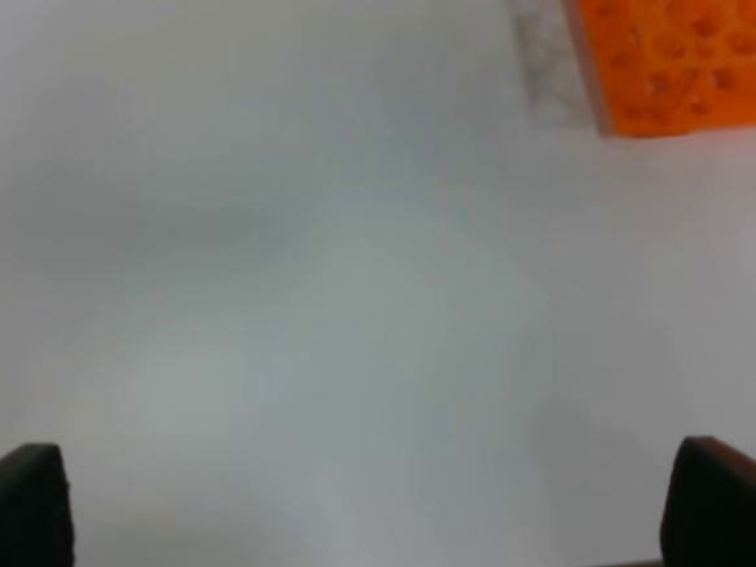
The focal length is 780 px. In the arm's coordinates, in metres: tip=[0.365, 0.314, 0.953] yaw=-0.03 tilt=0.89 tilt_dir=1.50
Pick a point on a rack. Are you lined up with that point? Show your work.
Rack: pixel (666, 54)
Spot straight below the gripper: below the picture
Offset right in the picture ~ 0.160 m
Offset up in the picture ~ 0.257 m
Picture right, in the arm's axes = (cos(yaw), sin(yaw)) = (cos(-0.03), sin(-0.03)) = (1.000, -0.030)
Picture up, in the arm's axes = (-sin(yaw), cos(yaw)) = (0.030, 1.000)
Move = offset right * picture right + offset up * picture up = 0.160 * (1.000, -0.030) + 0.257 * (0.030, 1.000) = (0.168, 0.252) m
New position = tip + move = (0.365, 0.314) + (0.168, 0.252) = (0.533, 0.566) m
Distance to move = sqrt(0.168**2 + 0.252**2) = 0.303 m
Lined up (within 0.02 m)? 0.303 >= 0.02, so no
